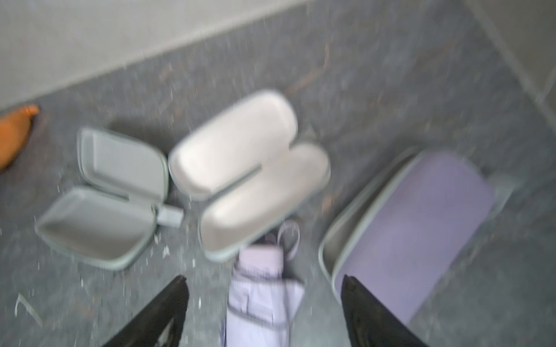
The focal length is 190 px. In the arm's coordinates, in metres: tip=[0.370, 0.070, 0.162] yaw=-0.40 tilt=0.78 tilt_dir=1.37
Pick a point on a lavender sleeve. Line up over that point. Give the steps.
Lavender sleeve: at (258, 301)
Where the gripper would land: (292, 256)
Gap right in the picture: about -0.035 m
Gap up in the picture: about -0.041 m
Picture right, in the arm's axes = (cos(yaw), sin(yaw)) = (cos(-0.40), sin(-0.40)) = (0.921, -0.389)
Picture up, in the arm's axes = (-sin(yaw), cos(yaw)) = (0.389, 0.921)
Move = gap right * picture right + gap up * picture up = -0.035 * (0.921, -0.389) + (-0.041) * (0.389, 0.921) = (-0.048, -0.024) m
New position = tip + move = (0.370, 0.070) + (-0.048, -0.024) = (0.322, 0.046) m
Length of the move = sqrt((-0.048)^2 + (-0.024)^2) = 0.054 m
Already lined up (within 0.02 m)? 0.054 >= 0.02, so no
